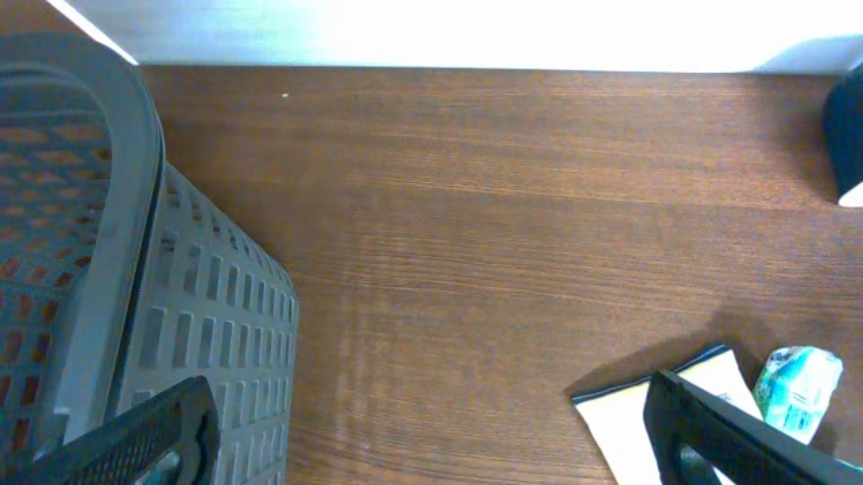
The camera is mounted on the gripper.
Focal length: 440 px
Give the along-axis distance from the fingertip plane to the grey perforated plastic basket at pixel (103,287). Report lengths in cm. The forward distance from the fingertips along the gripper's pointing direction to the grey perforated plastic basket at pixel (103,287) is 6.6 centimetres.
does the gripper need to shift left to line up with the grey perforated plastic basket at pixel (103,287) yes
